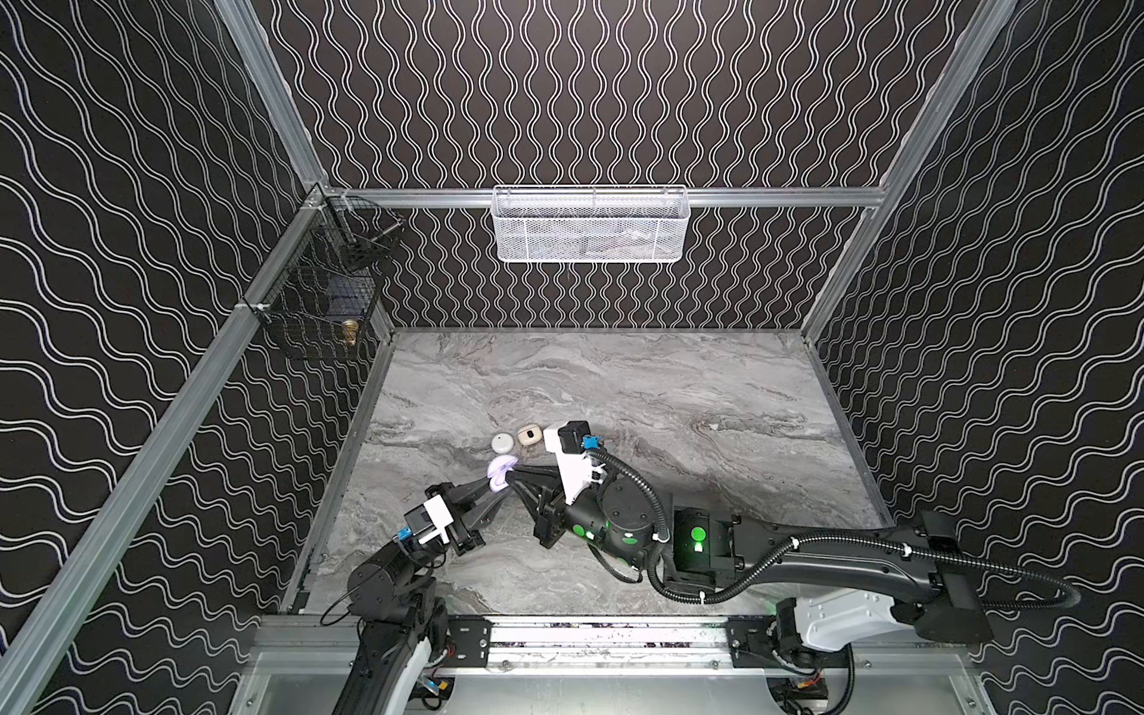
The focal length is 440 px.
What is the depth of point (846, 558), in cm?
43.4
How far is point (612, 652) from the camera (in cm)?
75.2
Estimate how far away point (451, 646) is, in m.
0.75
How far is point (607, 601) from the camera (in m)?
0.81
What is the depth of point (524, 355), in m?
1.17
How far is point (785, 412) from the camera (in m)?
1.07
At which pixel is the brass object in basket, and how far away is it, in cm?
(350, 326), 83.1 cm
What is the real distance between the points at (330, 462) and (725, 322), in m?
1.07
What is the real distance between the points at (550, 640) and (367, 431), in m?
0.61
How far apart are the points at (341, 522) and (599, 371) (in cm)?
66.4
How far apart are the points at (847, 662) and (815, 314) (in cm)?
81.2
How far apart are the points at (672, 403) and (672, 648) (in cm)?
52.1
